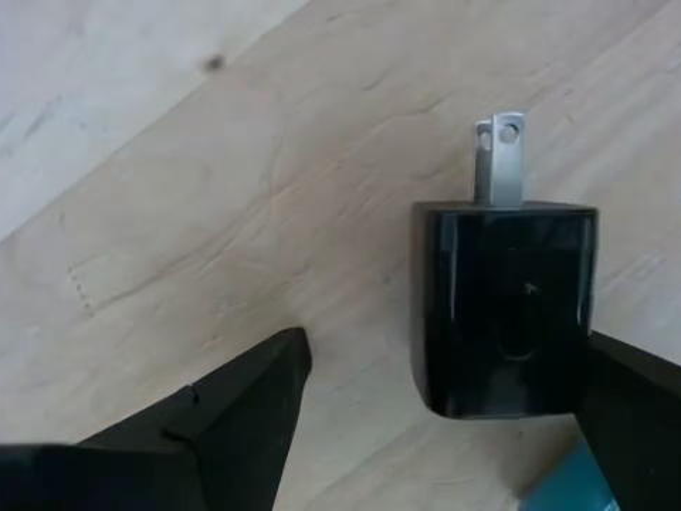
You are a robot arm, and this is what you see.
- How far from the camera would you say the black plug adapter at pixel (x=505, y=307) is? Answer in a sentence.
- Relative to the camera, the black plug adapter at pixel (x=505, y=307) sits at a depth of 8.0 cm.
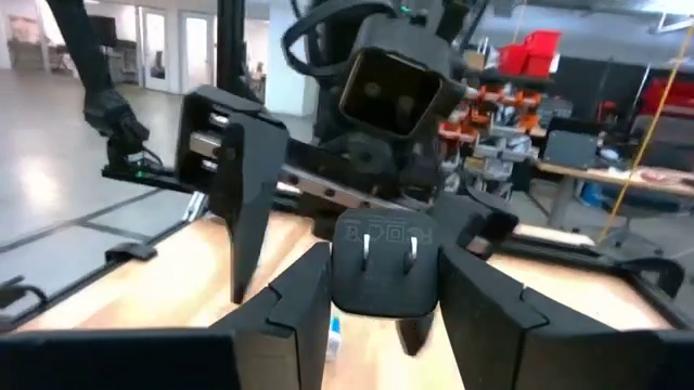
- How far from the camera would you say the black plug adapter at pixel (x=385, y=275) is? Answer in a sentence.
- Relative to the camera, the black plug adapter at pixel (x=385, y=275) sits at a depth of 9.7 cm.
